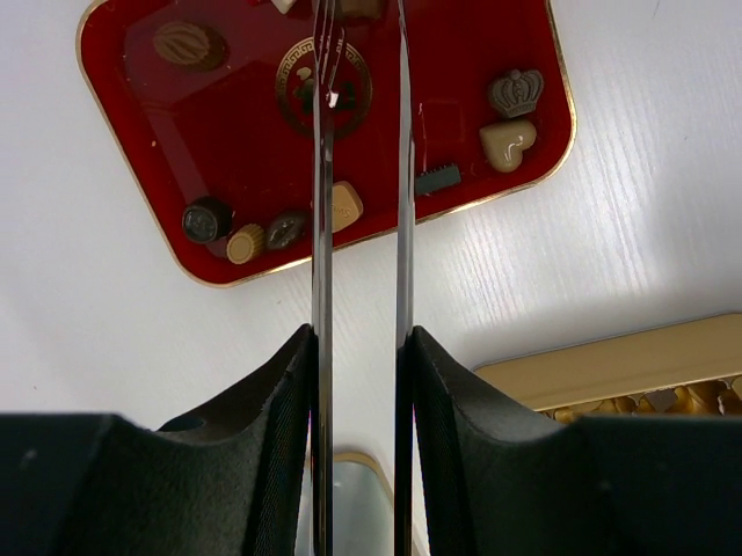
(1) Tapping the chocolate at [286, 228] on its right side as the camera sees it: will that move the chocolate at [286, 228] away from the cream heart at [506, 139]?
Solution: Yes
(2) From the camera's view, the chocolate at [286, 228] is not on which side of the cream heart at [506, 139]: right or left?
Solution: Right
